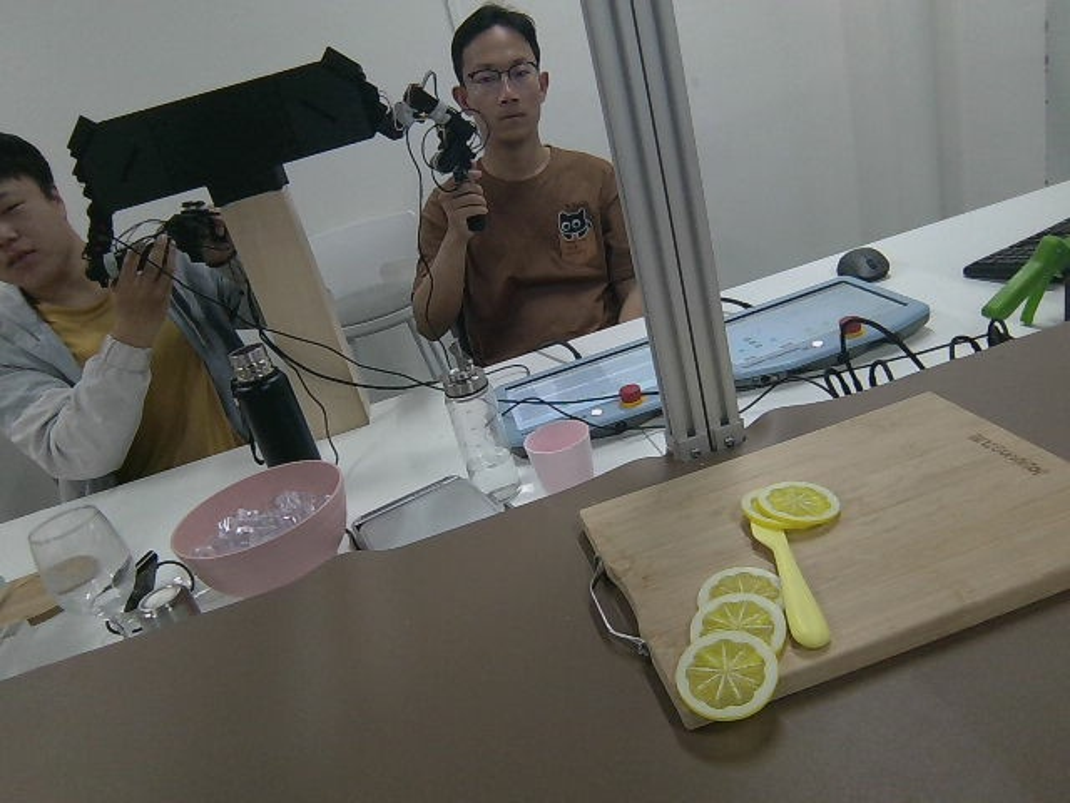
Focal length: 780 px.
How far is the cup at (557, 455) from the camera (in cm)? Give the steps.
Actual size ≈ 6.8 cm
Endpoints: (534, 466), (591, 441)
Size in the image = sqrt((591 - 534)^2 + (466 - 441)^2) = 62 px
Distance = focal length * actual size / size in the image = 780 * 6.8 / 62 = 85.5 cm
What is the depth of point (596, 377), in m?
1.141
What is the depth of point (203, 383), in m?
1.531
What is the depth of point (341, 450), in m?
1.217
